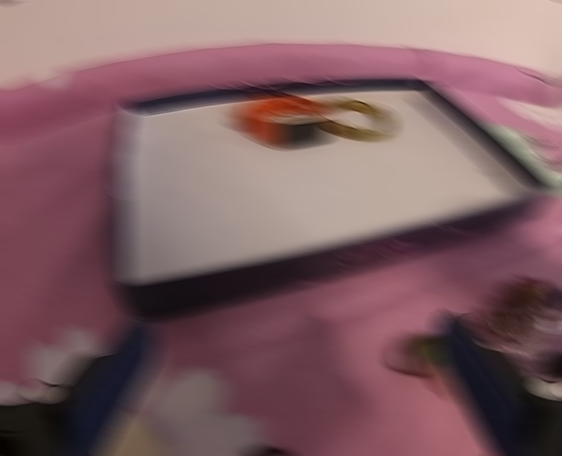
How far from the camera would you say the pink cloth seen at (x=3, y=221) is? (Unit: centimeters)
~19.4 centimetres
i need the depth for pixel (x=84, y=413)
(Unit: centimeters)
~6.4 centimetres
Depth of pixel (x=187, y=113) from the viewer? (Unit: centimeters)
~27.7 centimetres
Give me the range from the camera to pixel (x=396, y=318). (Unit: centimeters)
~17.0 centimetres
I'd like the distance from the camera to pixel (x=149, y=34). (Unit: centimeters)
~29.9 centimetres
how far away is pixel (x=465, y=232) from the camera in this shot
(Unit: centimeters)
~20.0 centimetres
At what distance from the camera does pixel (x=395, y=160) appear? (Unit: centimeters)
~26.5 centimetres
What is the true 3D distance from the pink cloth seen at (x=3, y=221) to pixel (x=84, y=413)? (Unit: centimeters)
~20.5 centimetres
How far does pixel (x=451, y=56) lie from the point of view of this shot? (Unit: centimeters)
~39.4 centimetres
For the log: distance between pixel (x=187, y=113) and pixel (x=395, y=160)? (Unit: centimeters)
~17.4 centimetres
